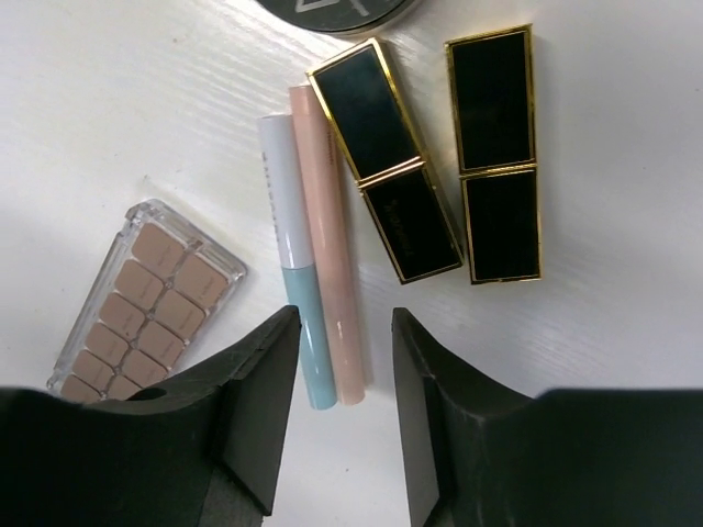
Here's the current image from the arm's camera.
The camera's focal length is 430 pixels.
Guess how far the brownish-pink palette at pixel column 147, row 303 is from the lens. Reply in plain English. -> Roughly 18.4 centimetres from the viewpoint.
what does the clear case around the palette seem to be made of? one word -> Plastic
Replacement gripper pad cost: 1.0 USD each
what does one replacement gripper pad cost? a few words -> 1.0 USD each
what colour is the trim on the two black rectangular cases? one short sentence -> The trim is gold.
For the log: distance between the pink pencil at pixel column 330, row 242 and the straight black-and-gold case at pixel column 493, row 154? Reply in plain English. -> They're about 6.8 centimetres apart.
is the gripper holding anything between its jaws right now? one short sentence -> No, the jaws are open and not gripping anything.
